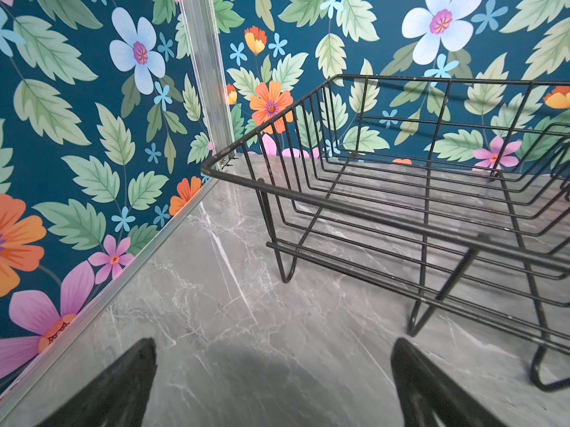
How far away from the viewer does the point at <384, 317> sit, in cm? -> 20
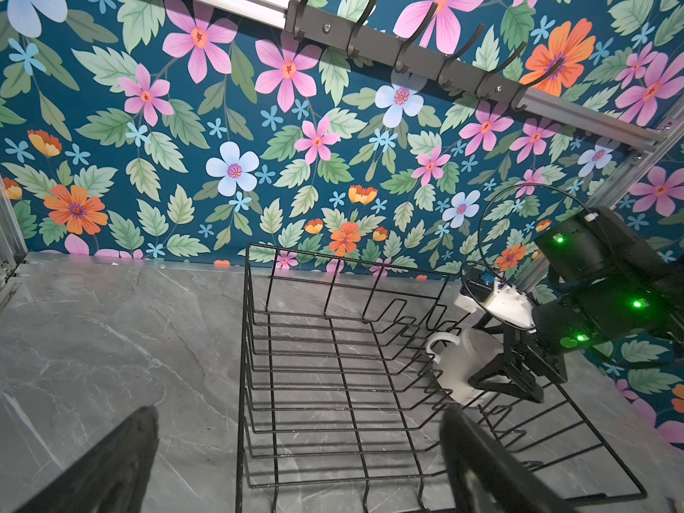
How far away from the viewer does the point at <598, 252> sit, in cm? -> 35
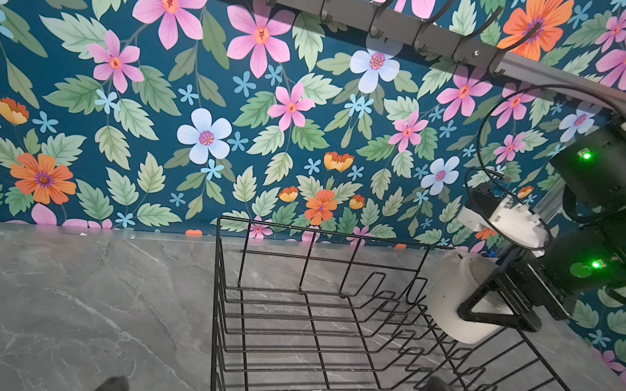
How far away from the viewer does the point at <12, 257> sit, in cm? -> 38
